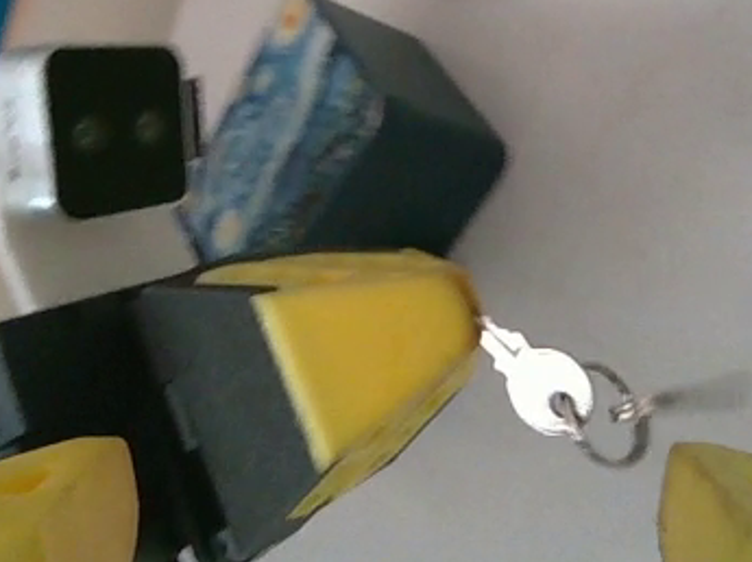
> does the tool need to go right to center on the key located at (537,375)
yes
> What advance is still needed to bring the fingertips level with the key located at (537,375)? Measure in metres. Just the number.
0.057
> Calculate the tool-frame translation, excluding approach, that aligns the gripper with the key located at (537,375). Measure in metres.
right by 0.026, down by 0.033
